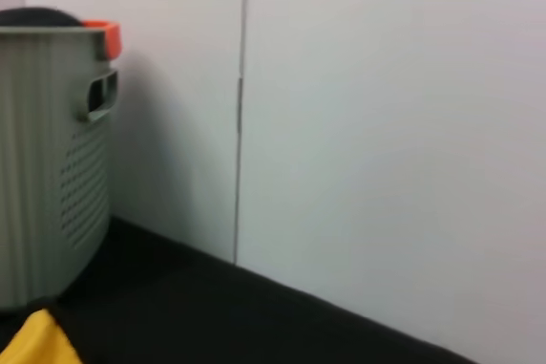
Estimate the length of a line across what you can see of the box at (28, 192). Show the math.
Real span ≈ 18.8 cm
Opposite edges: (28, 24), (28, 304)
Apparent span = 304 - 24 = 280 px
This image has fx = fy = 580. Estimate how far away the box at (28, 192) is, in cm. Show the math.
Distance = focal length × real span / apparent span = 580 × 18.8 / 280 = 38.9 cm
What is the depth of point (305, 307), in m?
0.454
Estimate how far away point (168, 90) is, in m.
0.539
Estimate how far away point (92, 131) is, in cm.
45.1
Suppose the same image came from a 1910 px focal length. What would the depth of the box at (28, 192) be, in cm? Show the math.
Distance = focal length × real span / apparent span = 1910 × 18.8 / 280 = 128.2 cm
